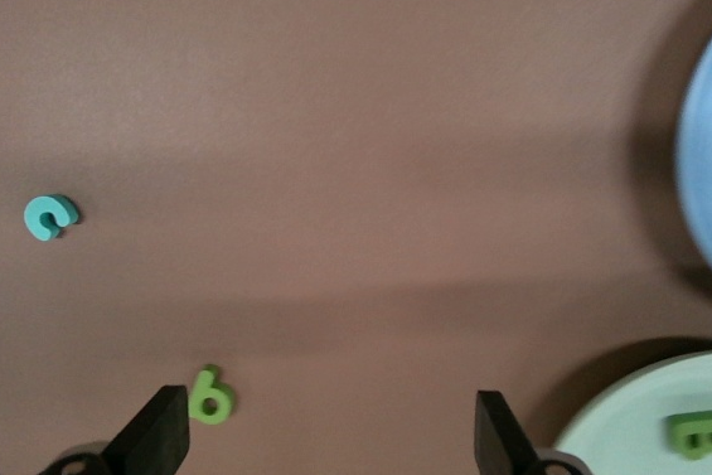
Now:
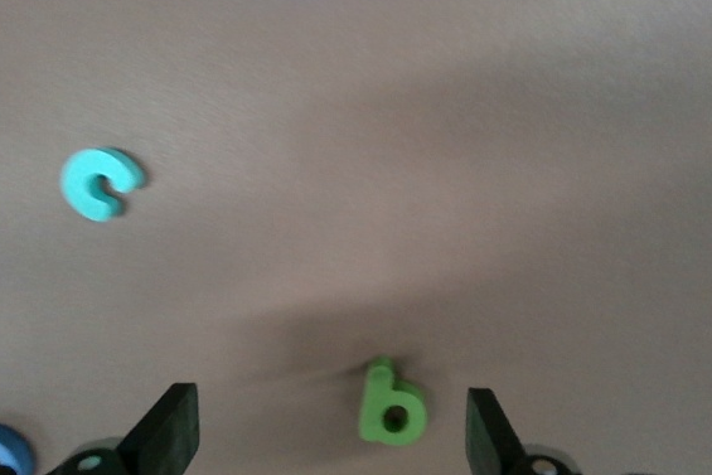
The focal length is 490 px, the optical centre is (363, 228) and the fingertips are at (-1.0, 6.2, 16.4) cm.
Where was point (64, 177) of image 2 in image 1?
[27, 211]
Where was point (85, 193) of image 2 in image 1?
[38, 223]
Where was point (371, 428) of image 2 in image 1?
[194, 410]
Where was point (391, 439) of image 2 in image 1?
[205, 419]
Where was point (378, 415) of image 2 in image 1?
[199, 402]
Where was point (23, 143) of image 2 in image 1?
[2, 180]
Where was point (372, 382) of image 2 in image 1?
[199, 380]
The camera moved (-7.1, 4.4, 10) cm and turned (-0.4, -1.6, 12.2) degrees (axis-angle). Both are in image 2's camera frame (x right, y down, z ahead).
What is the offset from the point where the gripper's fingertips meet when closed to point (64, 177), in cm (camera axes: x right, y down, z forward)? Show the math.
Match in image 1: (27, 211)
Lens distortion: small
Without the rotation = (27, 211) rotated by (0.4, 1.6, -12.2) degrees = (50, 277)
Shift in y = 277 − 177 = 100 px
Pixels from centre = 277 − 228 = 49 px
Depth = (focal length × move down − pixels from centre × move ahead) / shift = (490 × 4.4 − 49 × 10) / 100 = (2156 − 490) / 100 = 1666 / 100 = 16.7 cm
Right of the camera = (x − centre x) × depth / focal length = (64 − 363) × 16.7 / 490 = -10.2 cm
Down from the camera = (y − centre y) × depth / focal length = (177 − 228) × 16.7 / 490 = -1.7 cm
From the fingertips = (right, down, depth) − fingertips = (-10.2, -1.7, 16.7) − (-1.0, 6.2, 16.4) = (-9.2, -7.9, 0.3) cm
Would the fingertips close on that exact spot? no
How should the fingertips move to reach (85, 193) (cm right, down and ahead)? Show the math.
Match in image 1: (38, 223)
Lens distortion: small
Without the rotation = (38, 223) rotated by (0.4, 1.6, -12.2) degrees = (63, 286)
Shift in y = 286 − 193 = 93 px
Pixels from centre = 286 − 228 = 58 px
Depth = (focal length × move down − pixels from centre × move ahead) / shift = (490 × 4.4 − 58 × 10) / 93 = (2156 − 580) / 93 = 1576 / 93 = 16.9 cm
Right of the camera = (x − centre x) × depth / focal length = (85 − 363) × 16.9 / 490 = -9.6 cm
Down from the camera = (y − centre y) × depth / focal length = (193 − 228) × 16.9 / 490 = -1.2 cm
From the fingertips = (right, down, depth) − fingertips = (-9.6, -1.2, 16.9) − (-1.0, 6.2, 16.4) = (-8.6, -7.4, 0.5) cm
Would the fingertips close on that exact spot? no
